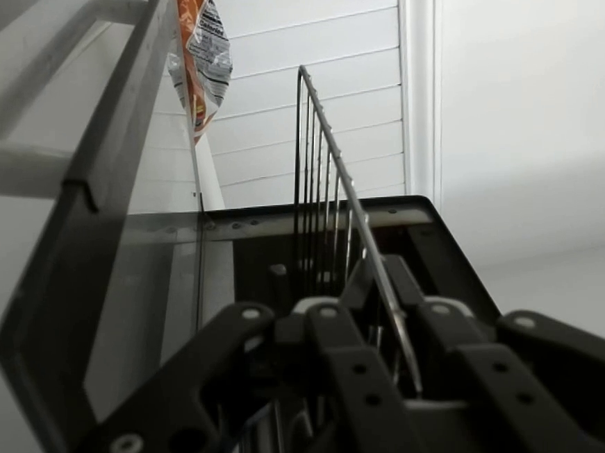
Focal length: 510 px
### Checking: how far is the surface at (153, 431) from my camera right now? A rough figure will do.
approx. 0.09 meters

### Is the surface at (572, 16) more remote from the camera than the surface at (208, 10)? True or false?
true

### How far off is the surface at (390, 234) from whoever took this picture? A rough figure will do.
approx. 0.41 meters

